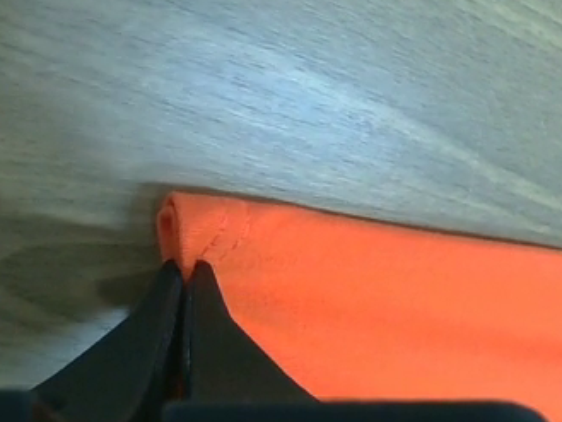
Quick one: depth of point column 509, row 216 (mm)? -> The camera is 201 millimeters from point column 509, row 216.
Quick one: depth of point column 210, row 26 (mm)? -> Close to 140 millimeters.
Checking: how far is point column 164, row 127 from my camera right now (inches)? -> 5.6 inches.
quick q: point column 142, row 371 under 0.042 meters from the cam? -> no
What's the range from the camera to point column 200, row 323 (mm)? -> Somewhere near 105 millimeters.
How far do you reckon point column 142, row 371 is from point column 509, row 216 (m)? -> About 0.144 meters, straight-line.
